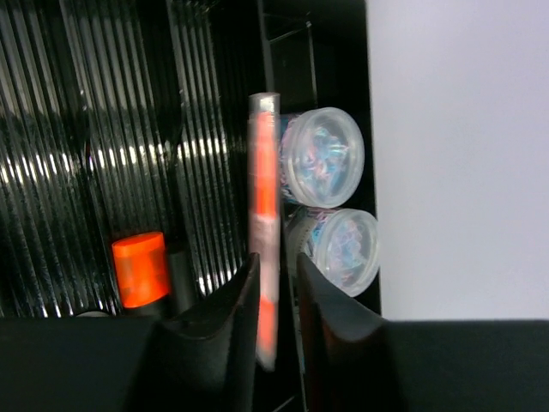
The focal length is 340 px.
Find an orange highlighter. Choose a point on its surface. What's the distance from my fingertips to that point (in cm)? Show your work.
Where the fingertips would meet: at (278, 252), depth ≈ 14.9 cm
Orange highlighter: at (263, 103), depth ≈ 18.5 cm
Forward = object depth - fingertip depth = 18.5 - 14.9 = 3.6 cm
Right of the fingertips ≈ -0.8 cm
Down from the fingertips ≈ -7.7 cm
Total distance = √(forward² + right² + down²) = √(3.6² + (-0.8)² + (-7.7)²) = 8.5 cm
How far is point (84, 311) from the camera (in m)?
0.166
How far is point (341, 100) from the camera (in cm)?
24.6
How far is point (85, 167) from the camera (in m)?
0.159
